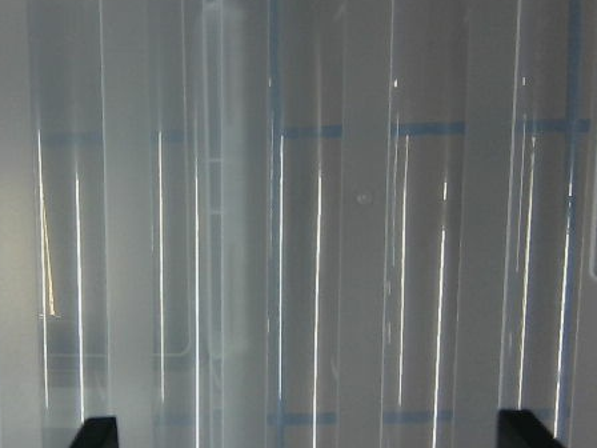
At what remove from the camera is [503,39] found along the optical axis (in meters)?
0.49

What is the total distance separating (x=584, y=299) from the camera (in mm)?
526

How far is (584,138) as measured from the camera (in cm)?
50.4

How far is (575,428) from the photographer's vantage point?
54.4 centimetres

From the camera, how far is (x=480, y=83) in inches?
19.39

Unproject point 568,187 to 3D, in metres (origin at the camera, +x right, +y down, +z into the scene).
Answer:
(0.215, -0.030, 0.510)

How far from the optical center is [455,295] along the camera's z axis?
519 mm

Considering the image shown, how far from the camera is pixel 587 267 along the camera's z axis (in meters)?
0.52

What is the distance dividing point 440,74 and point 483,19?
0.171 ft

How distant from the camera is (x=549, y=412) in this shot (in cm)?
54.1

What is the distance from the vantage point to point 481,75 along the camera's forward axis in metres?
0.49

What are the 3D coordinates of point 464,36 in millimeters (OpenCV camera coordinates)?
(128, -146, 486)

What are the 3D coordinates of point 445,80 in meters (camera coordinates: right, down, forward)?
(0.115, -0.112, 0.491)
